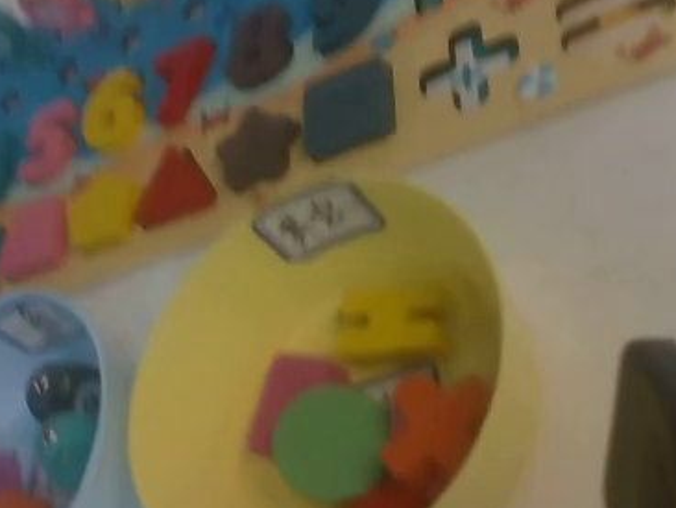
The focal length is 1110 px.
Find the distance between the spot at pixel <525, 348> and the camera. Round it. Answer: 11 inches
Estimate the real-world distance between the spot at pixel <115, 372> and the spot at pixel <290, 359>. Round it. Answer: 2 inches
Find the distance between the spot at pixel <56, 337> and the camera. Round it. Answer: 16 inches
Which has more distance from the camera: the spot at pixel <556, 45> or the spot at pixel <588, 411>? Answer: the spot at pixel <556, 45>
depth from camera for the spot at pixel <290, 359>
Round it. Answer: 13 inches
